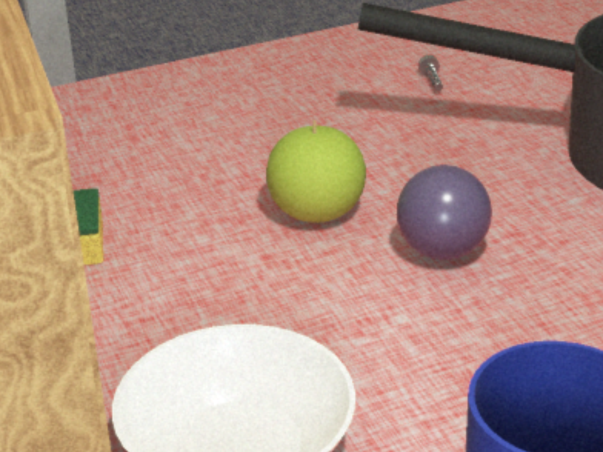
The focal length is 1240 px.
Which is at a greater distance from the camera, the bowl seen at (234, 408) or pixel (599, 65)? Reply in plain English.

In this photo, of the bowl seen at (234, 408) and pixel (599, 65), the more distant one is pixel (599, 65).

How far back from the lens is pixel (260, 140)? Reply in plain English.

Seen from the camera, pixel (260, 140) lies at a depth of 1.040 m.

The ball seen at (443, 212) is how far from the bowl seen at (234, 408)? Reply in plain English.

The vector from the bowl seen at (234, 408) to the ball seen at (443, 212) has a length of 0.201 m.

